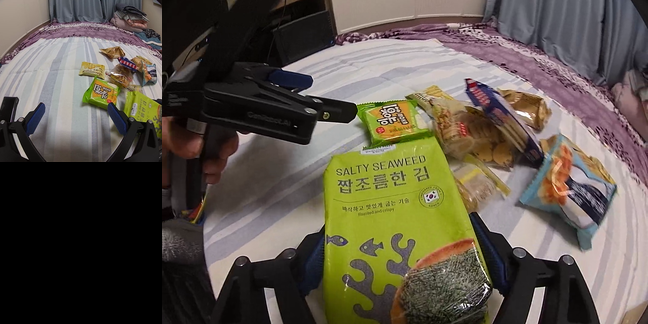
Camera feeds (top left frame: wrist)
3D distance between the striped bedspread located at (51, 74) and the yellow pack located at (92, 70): 12 cm
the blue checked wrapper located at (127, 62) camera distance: 16 cm
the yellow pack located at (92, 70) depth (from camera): 22 cm
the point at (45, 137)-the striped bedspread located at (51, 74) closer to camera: The point at (45, 137)
